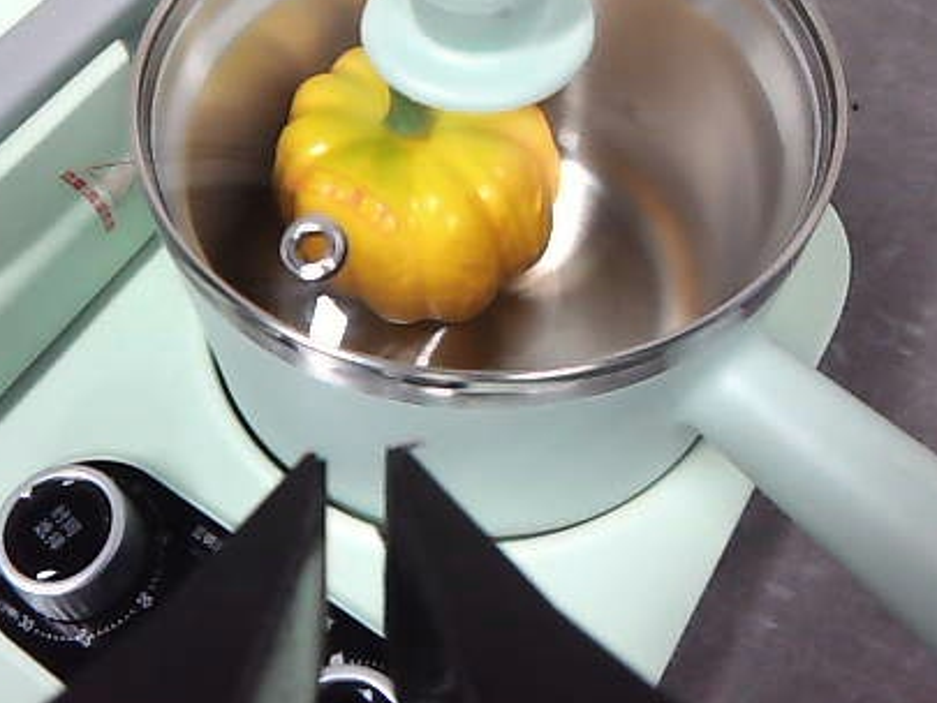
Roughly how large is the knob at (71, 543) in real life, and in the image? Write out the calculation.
Physical size ≈ 3.7 cm
Edge pixels: (17, 489), (123, 595)
Size in the image = sqrt((123 - 17)^2 + (595 - 489)^2) = 150 px
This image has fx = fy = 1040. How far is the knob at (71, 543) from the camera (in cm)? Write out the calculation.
Depth = focal length * physical size / size in the image = 1040 * 3.7 / 150 = 25.7 cm
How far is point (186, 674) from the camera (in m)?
0.076
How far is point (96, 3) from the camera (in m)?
0.287
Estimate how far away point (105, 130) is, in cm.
30.8
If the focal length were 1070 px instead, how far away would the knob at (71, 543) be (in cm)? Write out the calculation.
Depth = focal length * physical size / size in the image = 1070 * 3.7 / 150 = 26.4 cm
